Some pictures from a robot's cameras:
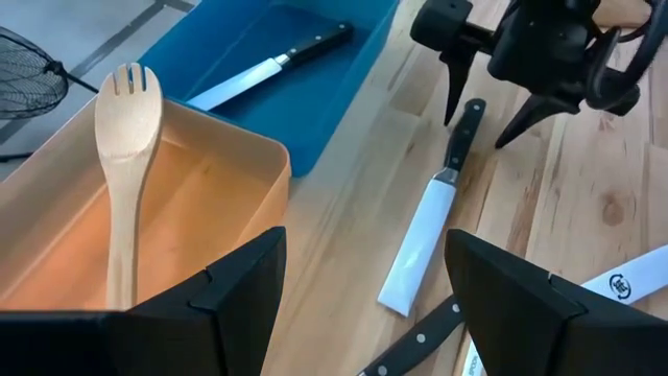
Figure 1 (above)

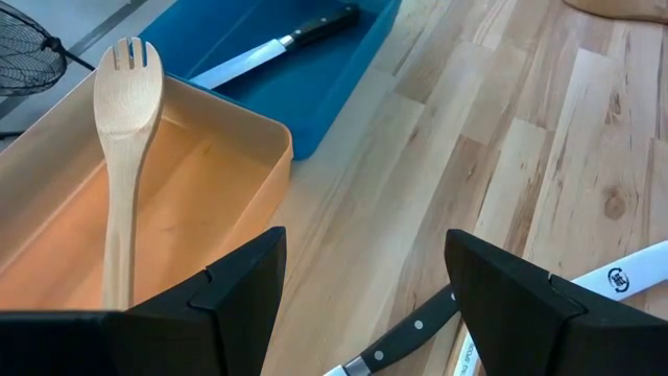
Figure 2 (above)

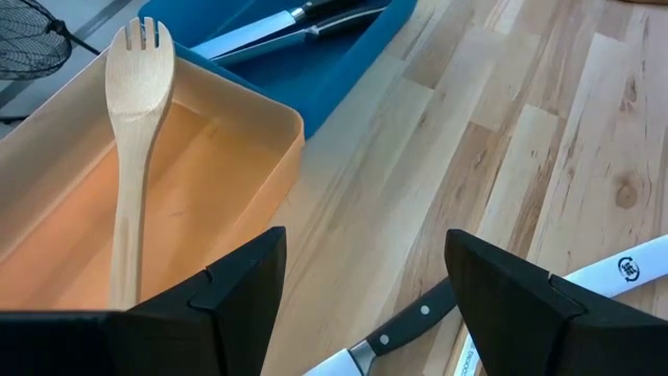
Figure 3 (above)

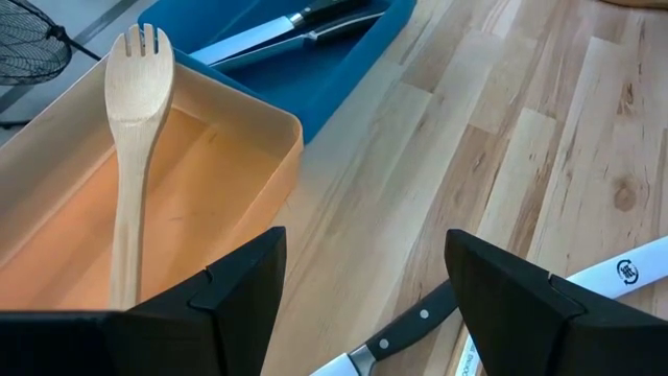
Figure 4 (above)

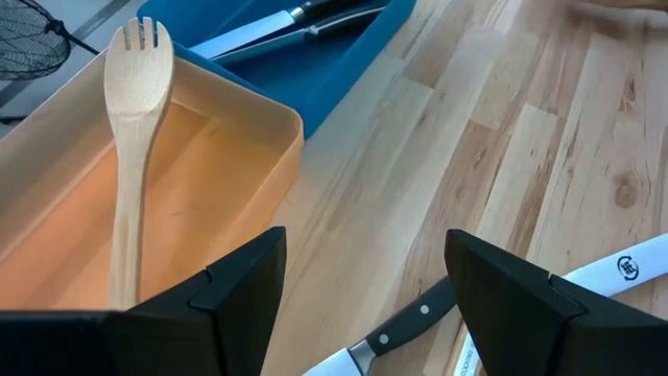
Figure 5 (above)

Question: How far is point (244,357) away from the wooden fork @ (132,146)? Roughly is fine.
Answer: about 24 cm

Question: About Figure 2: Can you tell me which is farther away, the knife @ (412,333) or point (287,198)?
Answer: point (287,198)

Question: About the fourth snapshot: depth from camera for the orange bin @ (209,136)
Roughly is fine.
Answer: about 33 cm

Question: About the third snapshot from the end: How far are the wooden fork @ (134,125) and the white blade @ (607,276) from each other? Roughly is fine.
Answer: about 39 cm

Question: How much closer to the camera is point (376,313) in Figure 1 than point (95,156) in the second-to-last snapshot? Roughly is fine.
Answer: 4 cm

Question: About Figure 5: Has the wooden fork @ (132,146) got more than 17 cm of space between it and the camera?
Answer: yes

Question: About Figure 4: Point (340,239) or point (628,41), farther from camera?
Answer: point (628,41)

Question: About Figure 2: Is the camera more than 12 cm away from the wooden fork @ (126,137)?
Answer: yes

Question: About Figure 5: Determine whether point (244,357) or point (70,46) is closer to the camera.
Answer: point (244,357)

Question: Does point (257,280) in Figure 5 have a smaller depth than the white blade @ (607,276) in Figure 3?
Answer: yes

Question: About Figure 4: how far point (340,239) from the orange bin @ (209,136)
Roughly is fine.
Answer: about 16 cm

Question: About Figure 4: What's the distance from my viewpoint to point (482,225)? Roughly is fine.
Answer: about 29 cm

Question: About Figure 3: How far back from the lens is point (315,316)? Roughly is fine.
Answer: about 26 cm

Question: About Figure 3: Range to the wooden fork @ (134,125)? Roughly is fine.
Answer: about 26 cm

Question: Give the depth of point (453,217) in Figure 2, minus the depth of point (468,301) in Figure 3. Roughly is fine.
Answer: 21 cm

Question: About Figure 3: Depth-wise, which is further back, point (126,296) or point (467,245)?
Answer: point (126,296)

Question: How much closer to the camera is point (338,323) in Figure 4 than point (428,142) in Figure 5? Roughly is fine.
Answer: 7 cm

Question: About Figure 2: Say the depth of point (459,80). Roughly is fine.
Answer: about 38 cm

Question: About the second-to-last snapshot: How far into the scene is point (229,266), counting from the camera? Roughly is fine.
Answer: about 8 cm

